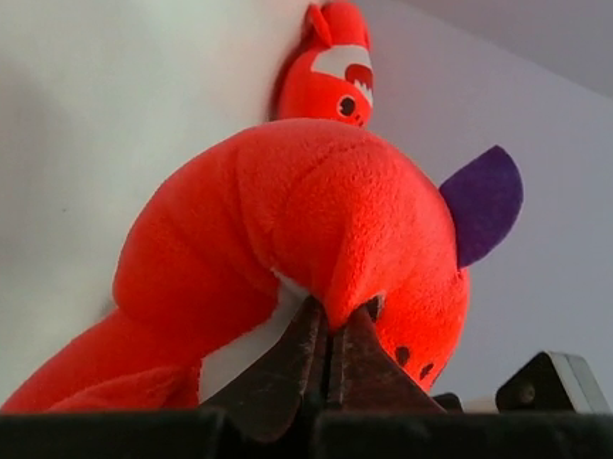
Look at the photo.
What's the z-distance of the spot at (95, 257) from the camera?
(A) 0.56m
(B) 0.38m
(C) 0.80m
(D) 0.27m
(B) 0.38m
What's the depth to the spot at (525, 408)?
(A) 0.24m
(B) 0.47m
(A) 0.24m
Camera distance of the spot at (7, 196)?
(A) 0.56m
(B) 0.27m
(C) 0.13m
(B) 0.27m
